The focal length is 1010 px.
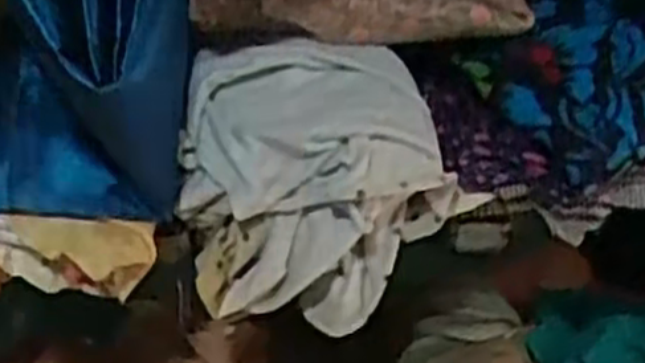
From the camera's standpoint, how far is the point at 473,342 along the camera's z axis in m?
0.928

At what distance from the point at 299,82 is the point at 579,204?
219 mm

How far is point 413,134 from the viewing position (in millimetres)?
731

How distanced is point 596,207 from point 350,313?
0.192 metres

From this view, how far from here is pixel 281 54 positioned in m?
0.742

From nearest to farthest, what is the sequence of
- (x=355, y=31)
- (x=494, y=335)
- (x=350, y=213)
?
(x=350, y=213)
(x=355, y=31)
(x=494, y=335)

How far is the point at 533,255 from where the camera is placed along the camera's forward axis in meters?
1.105

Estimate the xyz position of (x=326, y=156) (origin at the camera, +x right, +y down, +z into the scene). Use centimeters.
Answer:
(0.2, -1.7, 69.8)

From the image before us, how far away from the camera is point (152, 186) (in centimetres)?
71.5

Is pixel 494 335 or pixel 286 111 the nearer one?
pixel 286 111

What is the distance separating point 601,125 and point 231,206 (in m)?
0.264

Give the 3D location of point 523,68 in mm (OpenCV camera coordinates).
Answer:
(149, -84, 778)

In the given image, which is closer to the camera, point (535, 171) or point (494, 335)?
point (535, 171)

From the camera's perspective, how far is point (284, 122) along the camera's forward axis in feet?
2.314

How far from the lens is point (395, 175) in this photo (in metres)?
0.708

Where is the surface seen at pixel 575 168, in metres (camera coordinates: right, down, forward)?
(0.173, -0.008, 0.720)

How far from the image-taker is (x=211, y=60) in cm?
73.5

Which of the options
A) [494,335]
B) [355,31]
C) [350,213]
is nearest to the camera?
[350,213]

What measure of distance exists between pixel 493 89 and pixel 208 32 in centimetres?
21.5

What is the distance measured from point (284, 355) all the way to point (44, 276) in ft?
0.912

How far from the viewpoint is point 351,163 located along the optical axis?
69.6 cm

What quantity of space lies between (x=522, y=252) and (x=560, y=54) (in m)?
0.374
